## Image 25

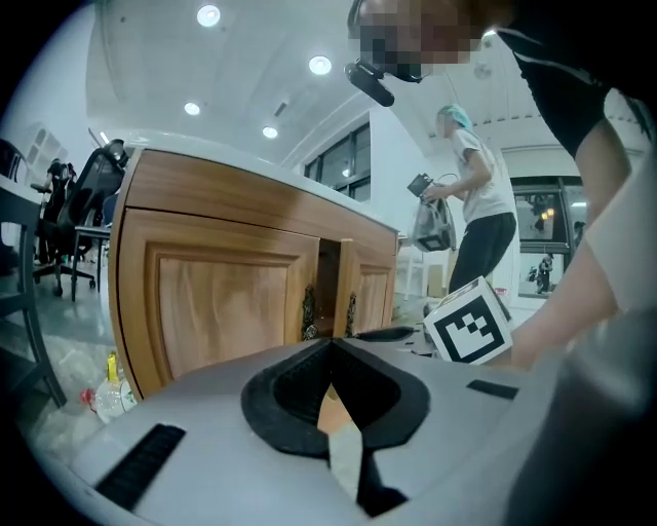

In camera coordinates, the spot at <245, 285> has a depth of 7.5 inches.
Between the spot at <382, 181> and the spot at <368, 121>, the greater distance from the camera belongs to the spot at <368, 121>.
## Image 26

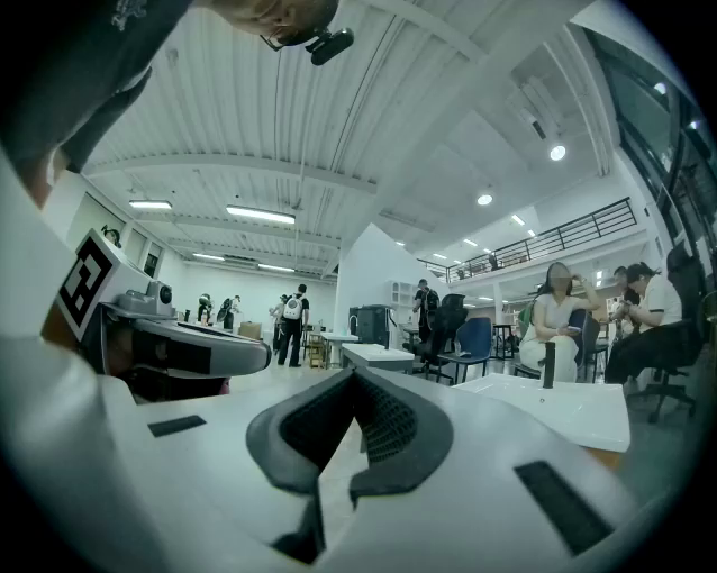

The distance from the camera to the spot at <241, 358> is 4.1 inches.
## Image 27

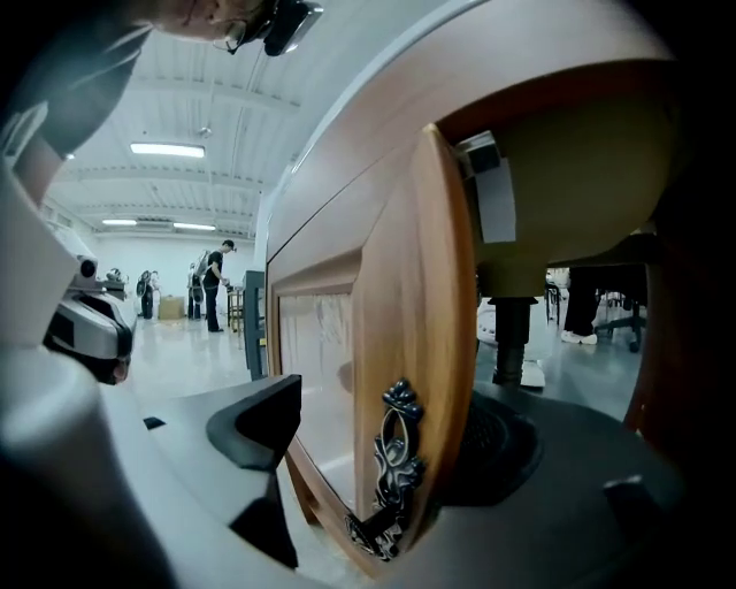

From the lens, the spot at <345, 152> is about 3.5 inches away.
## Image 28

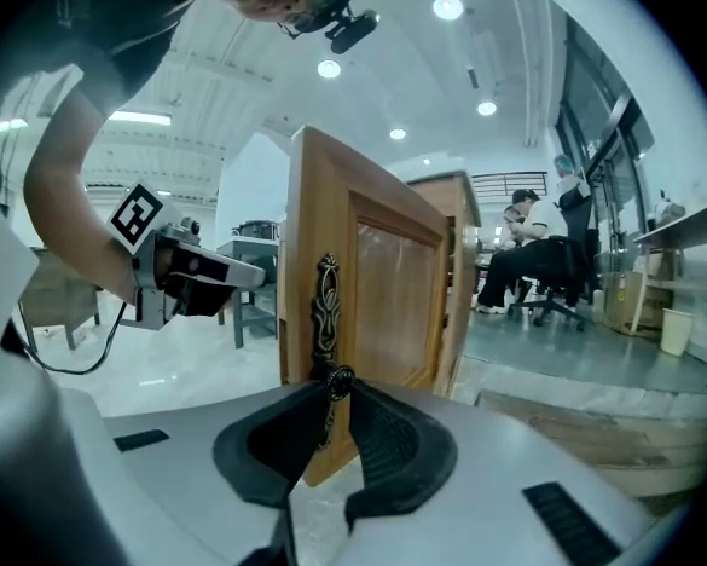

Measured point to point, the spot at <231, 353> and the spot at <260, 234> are 82.9 inches apart.
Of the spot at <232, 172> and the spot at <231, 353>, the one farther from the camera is the spot at <232, 172>.
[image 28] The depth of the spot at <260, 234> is 101.7 inches.
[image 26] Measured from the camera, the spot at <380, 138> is 58.7 inches away.
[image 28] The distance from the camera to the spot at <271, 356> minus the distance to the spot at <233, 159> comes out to -58.4 inches.
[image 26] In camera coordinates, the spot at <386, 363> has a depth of 45.9 inches.
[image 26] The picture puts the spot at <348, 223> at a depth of 126.9 inches.
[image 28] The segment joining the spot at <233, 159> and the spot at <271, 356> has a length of 137.8 inches.
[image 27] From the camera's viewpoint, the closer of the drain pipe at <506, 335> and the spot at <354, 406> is the spot at <354, 406>.
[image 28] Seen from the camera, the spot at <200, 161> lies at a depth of 103.8 inches.
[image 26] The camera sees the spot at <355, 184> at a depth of 81.2 inches.
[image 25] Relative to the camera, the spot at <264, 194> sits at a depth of 7.7 inches.
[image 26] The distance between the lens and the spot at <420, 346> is 74.6 inches.
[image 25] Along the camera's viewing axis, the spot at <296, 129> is 165.1 inches out.
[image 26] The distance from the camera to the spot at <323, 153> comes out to 66.7 inches.
